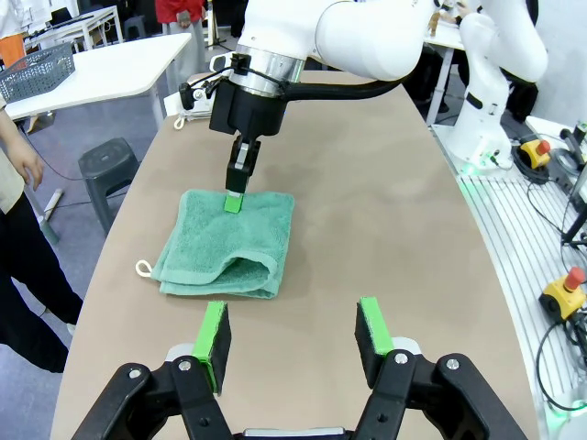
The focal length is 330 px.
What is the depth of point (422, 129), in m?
0.683
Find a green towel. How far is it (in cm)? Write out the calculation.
Location: (218, 251)
Endpoints: (168, 241), (287, 246)
Span in pixels = √((287 - 168)² + (246 - 241)²) = 119 px
Real span ≈ 17.3 cm
Depth = focal length × real span / span in pixels = 330 × 17.3 / 119 = 48.0 cm
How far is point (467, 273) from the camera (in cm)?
43.5
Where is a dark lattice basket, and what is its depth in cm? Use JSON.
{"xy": [43, 69], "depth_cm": 84.6}
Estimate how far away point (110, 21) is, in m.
3.267
